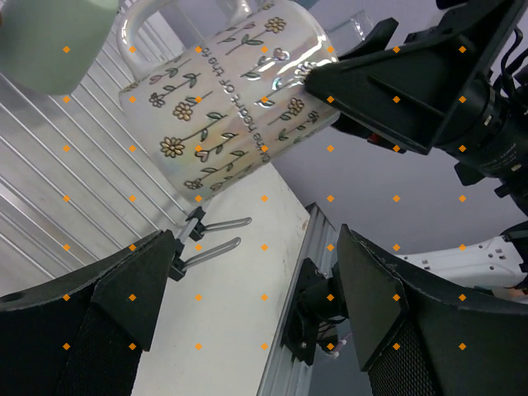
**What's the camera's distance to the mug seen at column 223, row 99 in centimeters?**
approx. 17.3 cm

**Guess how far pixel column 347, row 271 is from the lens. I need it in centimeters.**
approx. 13.3 cm

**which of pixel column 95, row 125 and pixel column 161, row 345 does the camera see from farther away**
pixel column 95, row 125

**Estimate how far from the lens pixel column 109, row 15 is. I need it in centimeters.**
approx. 27.1 cm

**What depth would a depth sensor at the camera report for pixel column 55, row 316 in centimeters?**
approx. 7.1 cm

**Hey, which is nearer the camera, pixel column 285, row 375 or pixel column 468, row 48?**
pixel column 468, row 48

